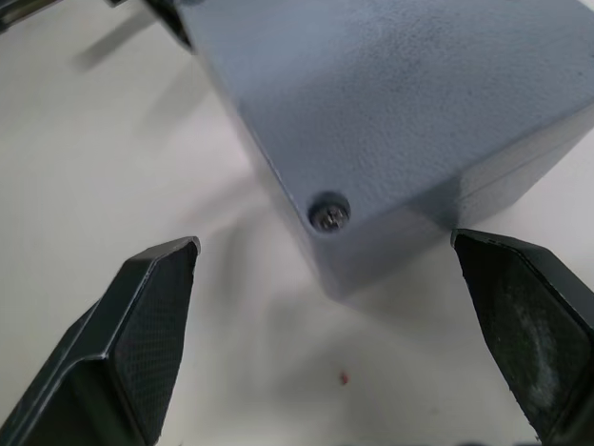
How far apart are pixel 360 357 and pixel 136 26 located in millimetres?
184

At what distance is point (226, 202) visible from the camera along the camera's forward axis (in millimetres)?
140

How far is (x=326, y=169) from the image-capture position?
0.237 feet

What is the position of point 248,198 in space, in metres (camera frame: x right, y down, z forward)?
(-0.018, -0.009, 0.139)

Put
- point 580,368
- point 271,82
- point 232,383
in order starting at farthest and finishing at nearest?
point 232,383
point 271,82
point 580,368

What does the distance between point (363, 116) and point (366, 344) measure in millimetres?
69

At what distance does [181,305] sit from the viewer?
8.6cm

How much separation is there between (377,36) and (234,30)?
0.034 metres

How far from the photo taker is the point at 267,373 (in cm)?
11.4

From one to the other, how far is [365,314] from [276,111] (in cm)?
6.8

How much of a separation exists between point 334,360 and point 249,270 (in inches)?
1.58

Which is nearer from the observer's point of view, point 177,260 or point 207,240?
point 177,260

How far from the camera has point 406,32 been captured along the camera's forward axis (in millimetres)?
82

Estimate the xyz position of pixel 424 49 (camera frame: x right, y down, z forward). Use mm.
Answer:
(27, -37, 80)

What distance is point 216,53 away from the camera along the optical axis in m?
0.087

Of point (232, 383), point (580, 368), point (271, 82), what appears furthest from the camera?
point (232, 383)

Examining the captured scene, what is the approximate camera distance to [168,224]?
0.139 meters

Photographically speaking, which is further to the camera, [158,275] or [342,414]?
[342,414]

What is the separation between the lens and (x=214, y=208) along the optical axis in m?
0.139

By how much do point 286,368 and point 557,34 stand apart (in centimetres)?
10.7

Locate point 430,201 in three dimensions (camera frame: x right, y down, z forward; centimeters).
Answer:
(2.7, -0.4, 7.5)

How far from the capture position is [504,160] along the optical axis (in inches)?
2.94
